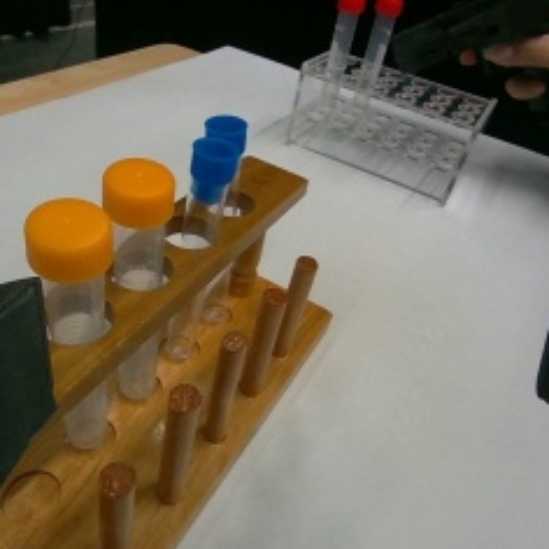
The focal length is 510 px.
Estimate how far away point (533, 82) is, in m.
0.426
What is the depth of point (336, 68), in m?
0.442
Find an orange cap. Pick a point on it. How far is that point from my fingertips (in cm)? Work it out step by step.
Where the fingertips would meet: pixel (289, 313), depth ≈ 11.4 cm
Orange cap: pixel (66, 226), depth ≈ 12.2 cm
Ahead = object depth − fingertip depth = 12.2 − 11.4 = 0.8 cm
Right of the fingertips ≈ -5.3 cm
Down from the fingertips ≈ -2.0 cm
Total distance = √(ahead² + right² + down²) = √(0.8² + (-5.3)² + (-2.0)²) = 5.7 cm
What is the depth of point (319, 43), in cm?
112.7
